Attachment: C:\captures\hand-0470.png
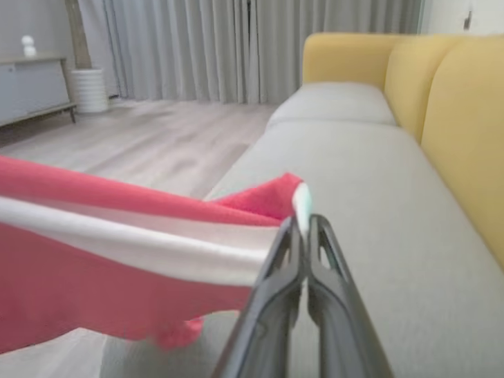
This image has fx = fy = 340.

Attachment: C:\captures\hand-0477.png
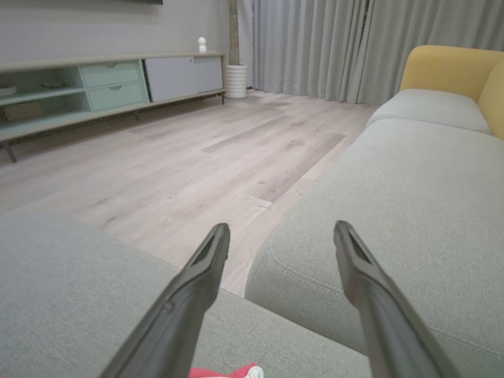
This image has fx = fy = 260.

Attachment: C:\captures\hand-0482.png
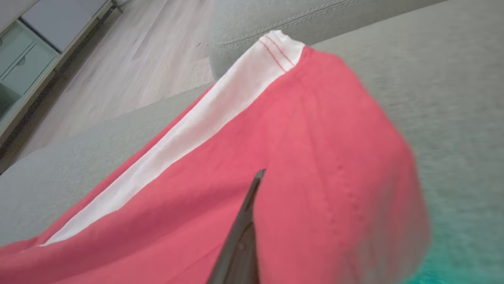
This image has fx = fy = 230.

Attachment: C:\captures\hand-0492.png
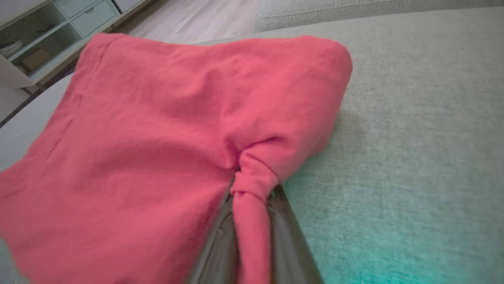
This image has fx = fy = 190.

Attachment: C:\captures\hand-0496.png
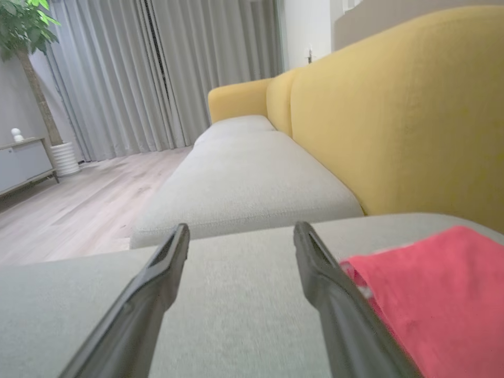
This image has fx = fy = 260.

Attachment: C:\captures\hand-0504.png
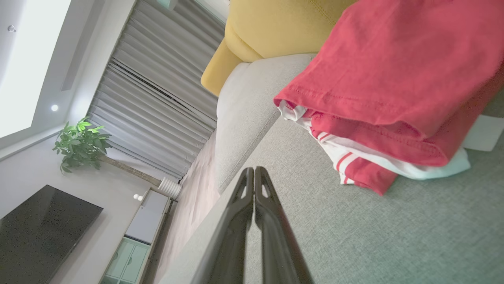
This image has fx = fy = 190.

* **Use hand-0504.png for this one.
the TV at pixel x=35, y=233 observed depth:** 1.83 metres.
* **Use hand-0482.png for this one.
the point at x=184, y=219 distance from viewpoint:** 0.12 metres.
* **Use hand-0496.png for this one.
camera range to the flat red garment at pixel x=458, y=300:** 0.16 metres.
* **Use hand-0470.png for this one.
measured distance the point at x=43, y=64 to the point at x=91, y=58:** 0.67 metres.
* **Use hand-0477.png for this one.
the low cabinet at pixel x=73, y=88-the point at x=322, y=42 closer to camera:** The low cabinet at pixel x=73, y=88.
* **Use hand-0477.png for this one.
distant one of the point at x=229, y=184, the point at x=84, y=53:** The point at x=84, y=53.
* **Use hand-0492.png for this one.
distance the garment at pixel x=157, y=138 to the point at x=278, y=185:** 0.06 metres.
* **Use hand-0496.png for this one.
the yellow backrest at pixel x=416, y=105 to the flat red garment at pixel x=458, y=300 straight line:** 0.41 metres.
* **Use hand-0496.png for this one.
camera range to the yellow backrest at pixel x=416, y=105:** 0.48 metres.
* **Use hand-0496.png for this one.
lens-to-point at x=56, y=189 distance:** 2.42 metres.
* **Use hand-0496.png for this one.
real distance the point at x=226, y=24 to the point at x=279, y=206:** 3.31 metres.
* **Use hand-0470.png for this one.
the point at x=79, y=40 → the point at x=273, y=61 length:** 1.60 metres.
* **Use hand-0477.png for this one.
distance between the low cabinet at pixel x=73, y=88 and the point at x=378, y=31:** 2.84 metres.
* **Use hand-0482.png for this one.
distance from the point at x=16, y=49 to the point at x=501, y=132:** 2.33 metres.
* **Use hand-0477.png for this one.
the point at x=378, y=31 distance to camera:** 2.74 metres.
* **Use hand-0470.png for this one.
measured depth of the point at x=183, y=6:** 3.25 metres.
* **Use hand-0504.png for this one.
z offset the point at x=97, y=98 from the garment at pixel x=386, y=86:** 3.11 metres.
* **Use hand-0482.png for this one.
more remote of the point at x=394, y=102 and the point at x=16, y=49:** The point at x=16, y=49.
